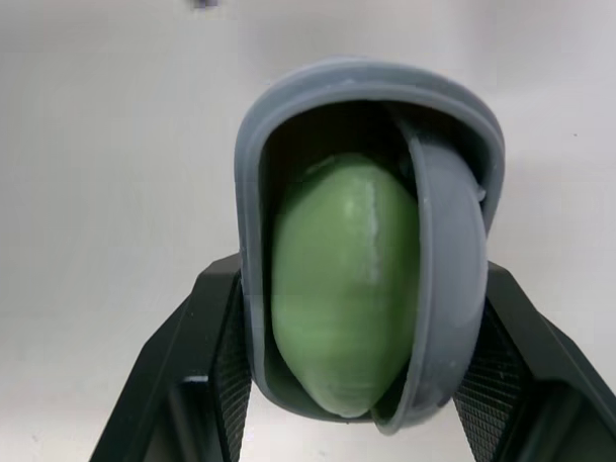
How far does point (493,397) lie from the point of view of this shot? Use a full sentence.

The depth of point (493,397) is 6.4 centimetres.

the depth at point (365,394)? Use a full sentence.

From the viewpoint of this photo, point (365,394) is 6.4 centimetres away.

How far from point (289,313) is point (392,359)? Use a full sentence.

Measured in 3D, the distance from point (392,359) to point (289,313) is 1.8 centimetres.

